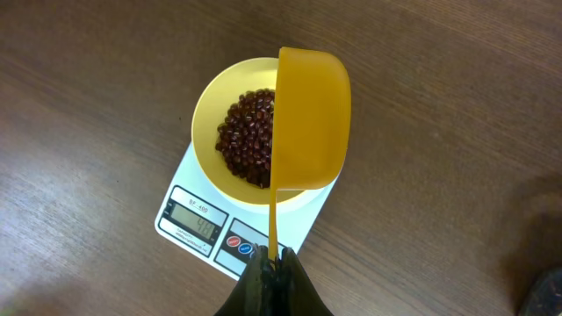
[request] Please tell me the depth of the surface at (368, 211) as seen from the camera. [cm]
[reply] Approximately 29.9 cm.
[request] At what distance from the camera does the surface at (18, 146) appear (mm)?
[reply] About 360 mm from the camera.
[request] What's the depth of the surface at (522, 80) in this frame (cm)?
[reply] Approximately 28.3 cm.
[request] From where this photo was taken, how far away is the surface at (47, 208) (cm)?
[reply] Roughly 35.2 cm from the viewpoint.
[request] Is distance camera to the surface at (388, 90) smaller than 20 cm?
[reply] no
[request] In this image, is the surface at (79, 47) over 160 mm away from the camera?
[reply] yes
